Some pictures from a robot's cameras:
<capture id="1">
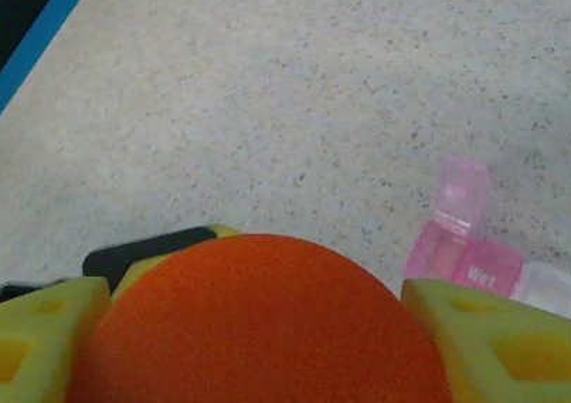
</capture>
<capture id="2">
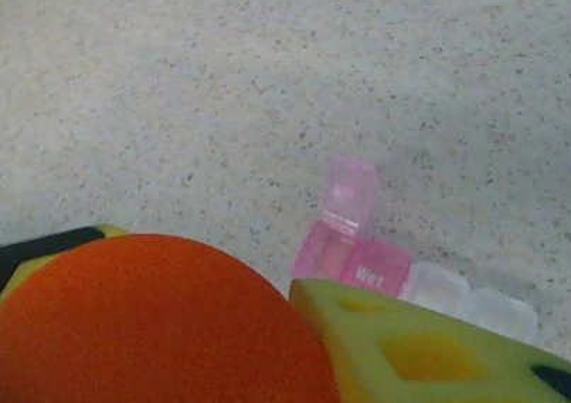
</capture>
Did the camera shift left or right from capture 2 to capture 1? Left.
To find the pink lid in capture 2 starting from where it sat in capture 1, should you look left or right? Left.
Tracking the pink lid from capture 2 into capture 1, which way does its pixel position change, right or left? Right.
